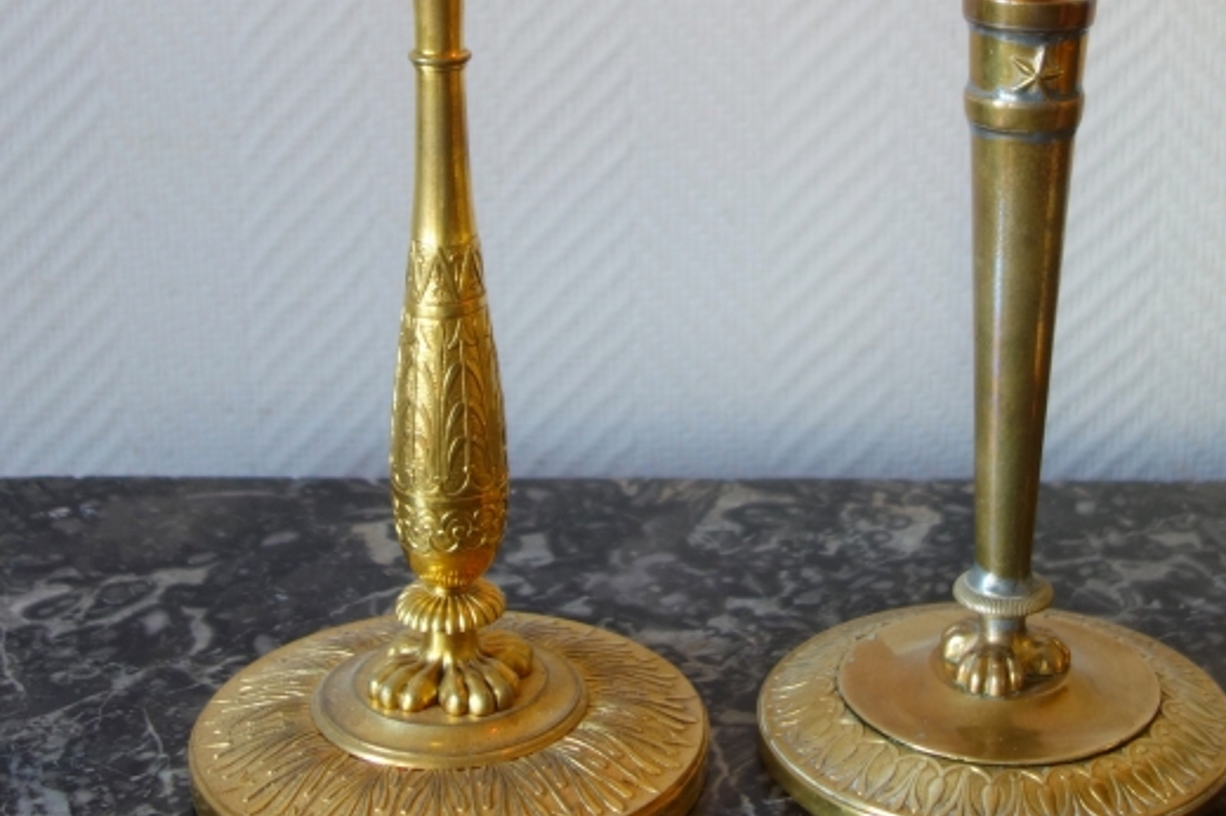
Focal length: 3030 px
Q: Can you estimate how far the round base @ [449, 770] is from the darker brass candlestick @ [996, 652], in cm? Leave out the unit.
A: 12.4
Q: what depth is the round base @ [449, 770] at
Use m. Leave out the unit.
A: 0.645
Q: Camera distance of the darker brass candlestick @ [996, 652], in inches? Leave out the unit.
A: 26.5
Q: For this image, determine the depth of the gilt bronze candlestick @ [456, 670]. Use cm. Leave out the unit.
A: 66.4
